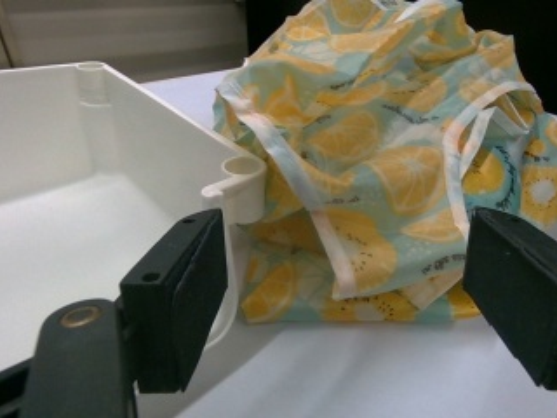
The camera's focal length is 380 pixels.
Question: Would point x=86, y=20 be more than 94 centimetres from the camera in this shot? Yes or no?
Answer: yes

Question: Need the camera-distance difference: point x=418, y=63 minus point x=322, y=183. No need to be exact.
Answer: 8 centimetres

Question: How far is point x=418, y=63 located from point x=395, y=255? No need to be exact.
Answer: 14 centimetres

Question: So how far is point x=399, y=314 from point x=477, y=178? No need to be exact.
Answer: 9 centimetres

Question: Which is at less depth: point x=134, y=103 or point x=399, y=314?
Answer: point x=399, y=314

Question: What depth would a depth sensor at the camera report for point x=395, y=255? No need to be exact.
Answer: 17 centimetres

Question: Is point x=477, y=178 out past 10 centimetres from the camera? Yes or no?
Answer: yes

